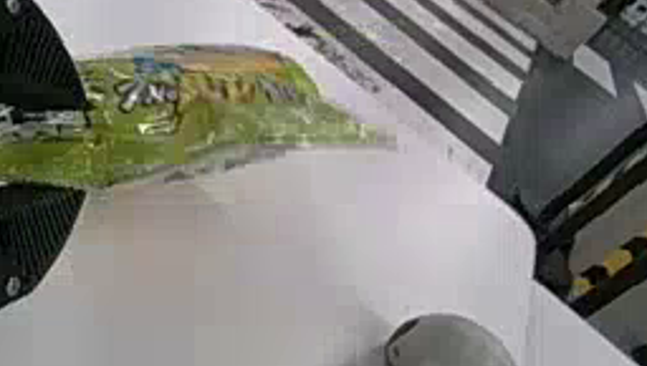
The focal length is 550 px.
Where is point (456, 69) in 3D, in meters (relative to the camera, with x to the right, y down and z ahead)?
(0.858, -0.752, 3.689)

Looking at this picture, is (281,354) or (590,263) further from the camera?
(590,263)

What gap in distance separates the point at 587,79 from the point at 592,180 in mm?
3969

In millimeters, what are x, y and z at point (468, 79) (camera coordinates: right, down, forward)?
(931, -679, 3667)

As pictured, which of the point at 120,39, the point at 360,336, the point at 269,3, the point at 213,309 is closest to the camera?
the point at 213,309

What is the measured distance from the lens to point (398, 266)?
0.46 metres

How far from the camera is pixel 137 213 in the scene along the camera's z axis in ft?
1.13

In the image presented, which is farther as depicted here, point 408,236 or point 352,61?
point 352,61

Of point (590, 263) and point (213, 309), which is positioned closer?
point (213, 309)

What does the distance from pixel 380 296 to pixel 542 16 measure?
698.4 centimetres

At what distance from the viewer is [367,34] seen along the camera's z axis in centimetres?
322.9

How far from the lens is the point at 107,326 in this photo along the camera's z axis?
282 mm

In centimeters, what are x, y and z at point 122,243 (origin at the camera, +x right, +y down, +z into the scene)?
(-12.1, 3.7, 32.2)

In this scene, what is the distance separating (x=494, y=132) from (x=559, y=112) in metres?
1.45

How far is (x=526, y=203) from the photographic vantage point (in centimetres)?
271.7

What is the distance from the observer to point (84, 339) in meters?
0.27

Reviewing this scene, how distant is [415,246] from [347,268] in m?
0.10

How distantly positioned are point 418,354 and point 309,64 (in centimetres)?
38.1

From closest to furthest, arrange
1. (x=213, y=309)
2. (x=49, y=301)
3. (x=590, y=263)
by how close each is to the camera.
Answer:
1. (x=49, y=301)
2. (x=213, y=309)
3. (x=590, y=263)

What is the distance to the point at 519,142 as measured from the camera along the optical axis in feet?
10.95

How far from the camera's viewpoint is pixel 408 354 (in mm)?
348

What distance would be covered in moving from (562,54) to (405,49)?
3.46m

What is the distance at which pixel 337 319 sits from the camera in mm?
382
